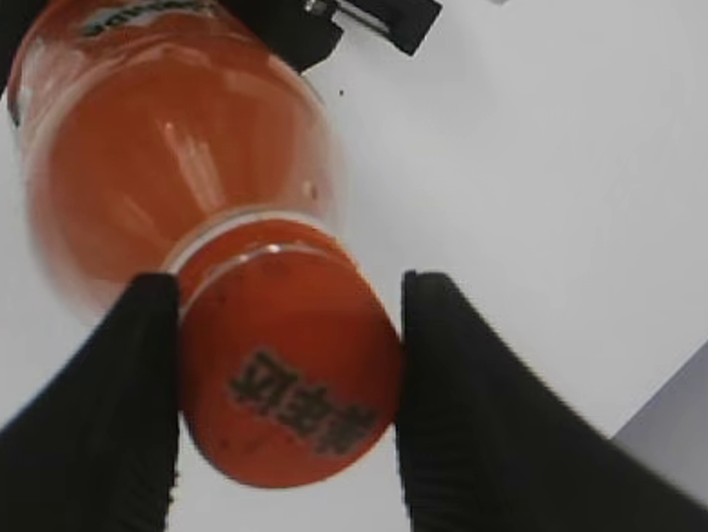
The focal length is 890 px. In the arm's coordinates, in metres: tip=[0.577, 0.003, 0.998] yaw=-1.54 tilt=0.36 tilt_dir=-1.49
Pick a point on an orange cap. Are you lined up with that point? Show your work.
Orange cap: pixel (289, 384)
Spot straight below the gripper: (293, 345)
Offset right in the picture ≈ -0.006 m
Offset up in the picture ≈ 0.004 m
Picture right, in the arm's axes = (cos(yaw), sin(yaw)) = (cos(-1.54), sin(-1.54)) = (0.031, -1.000)
Picture up, in the arm's axes = (-sin(yaw), cos(yaw)) = (1.000, 0.031)
Move = offset right × picture right + offset up × picture up = -0.006 × (0.031, -1.000) + 0.004 × (1.000, 0.031) = (0.004, 0.006) m
Goal = tip + move = (0.577, 0.003) + (0.004, 0.006) = (0.581, 0.009) m
Distance to move = √(0.004² + 0.006²) = 0.007 m
Lined up (within 0.02 m)? 0.007 < 0.02, so yes
